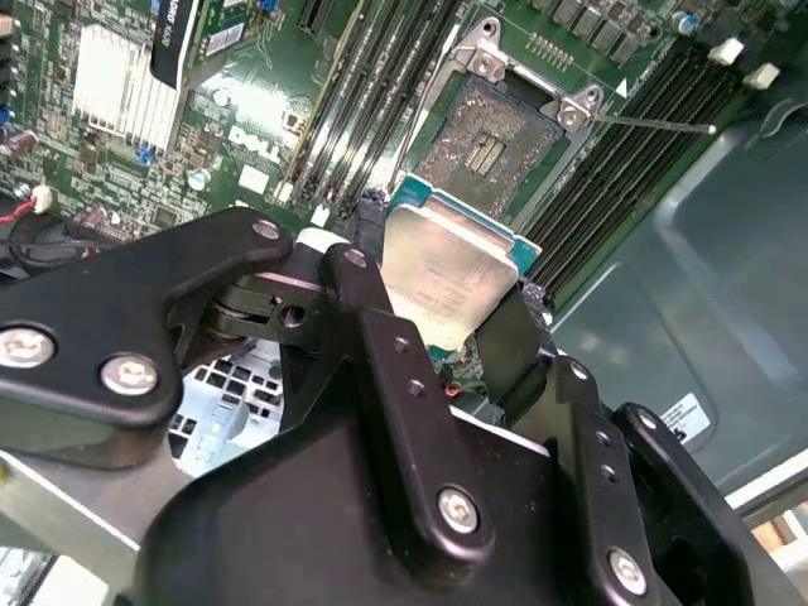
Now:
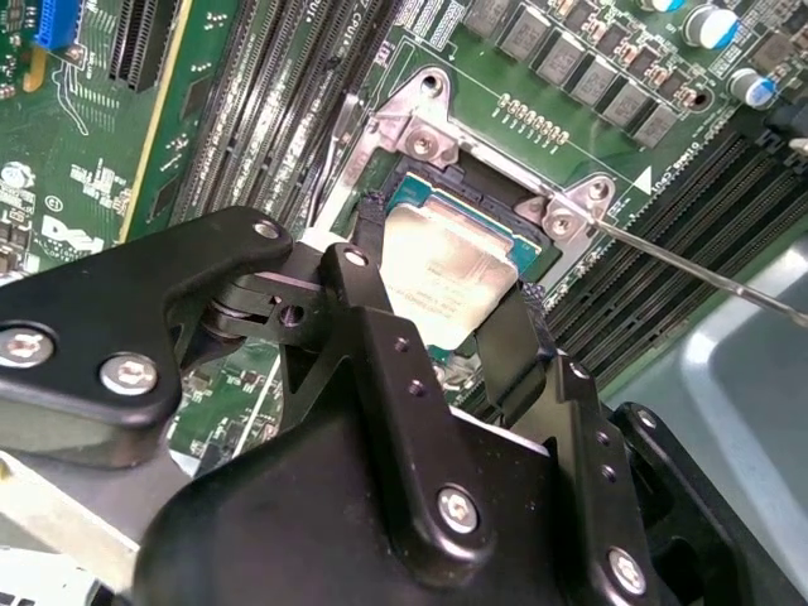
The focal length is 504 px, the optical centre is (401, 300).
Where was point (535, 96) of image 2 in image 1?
[552, 34]
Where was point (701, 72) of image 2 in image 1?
[652, 15]
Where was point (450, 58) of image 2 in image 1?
[500, 11]
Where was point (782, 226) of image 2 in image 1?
[711, 115]
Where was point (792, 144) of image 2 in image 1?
[708, 55]
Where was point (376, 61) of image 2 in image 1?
[456, 14]
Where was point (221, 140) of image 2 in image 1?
[357, 68]
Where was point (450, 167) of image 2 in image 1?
[499, 82]
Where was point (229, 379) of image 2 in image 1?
hidden
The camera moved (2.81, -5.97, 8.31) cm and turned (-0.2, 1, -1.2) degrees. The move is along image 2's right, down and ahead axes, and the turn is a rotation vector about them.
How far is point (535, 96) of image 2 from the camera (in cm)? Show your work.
Same point in image 1: (552, 34)
Lens distortion: small
Corrected for the turn = (552, 34) rotated by (0.2, -1, 1.2) degrees = (548, 36)
Shift in y = 36 - 96 = -60 px
Pixels from centre = 36 - 300 = -264 px
Depth = (focal length * move down - pixels from centre * move ahead) / shift = (504 * (-5.97) - (-264) * 8.31) / (-60) = (-3008.88 - (-2193.84)) / (-60) = -815.04 / (-60) = 13.6 cm
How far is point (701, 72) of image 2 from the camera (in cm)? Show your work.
Same point in image 1: (652, 15)
Lens distortion: small
Corrected for the turn = (652, 15) rotated by (0.2, -1, 1.2) degrees = (647, 20)
Shift in x = 647 - 701 = -54 px
Pixels from centre = 647 - 401 = 246 px
Depth = (focal length * move right - pixels from centre * move ahead) / shift = (504 * 2.81 - 246 * 8.31) / (-54) = (1416.24 - 2044.26) / (-54) = -628.02 / (-54) = 11.6 cm
